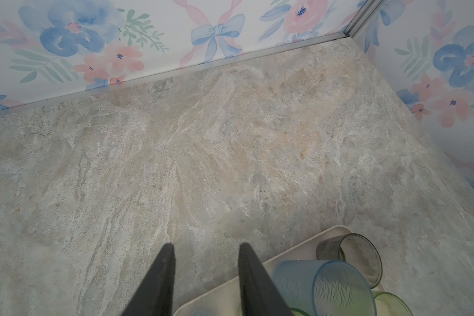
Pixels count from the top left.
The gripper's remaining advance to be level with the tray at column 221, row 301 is 0.133 m.
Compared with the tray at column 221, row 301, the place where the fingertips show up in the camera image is higher.
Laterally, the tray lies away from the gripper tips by 0.020 m right.
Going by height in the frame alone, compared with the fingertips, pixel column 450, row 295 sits lower.
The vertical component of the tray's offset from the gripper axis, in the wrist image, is 0.311 m down.
